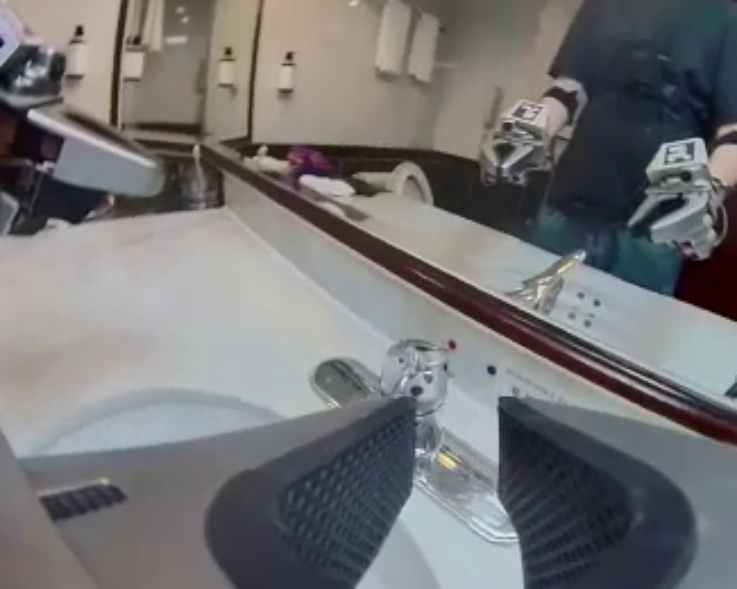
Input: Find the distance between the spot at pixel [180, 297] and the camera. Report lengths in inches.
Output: 20.0 in
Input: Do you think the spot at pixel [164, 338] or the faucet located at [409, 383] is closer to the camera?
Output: the faucet located at [409, 383]
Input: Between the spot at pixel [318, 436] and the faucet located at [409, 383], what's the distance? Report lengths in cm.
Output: 18.1 cm
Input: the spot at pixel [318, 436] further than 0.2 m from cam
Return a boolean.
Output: false
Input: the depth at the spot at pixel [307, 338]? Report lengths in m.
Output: 0.460 m
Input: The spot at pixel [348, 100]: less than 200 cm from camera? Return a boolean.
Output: true
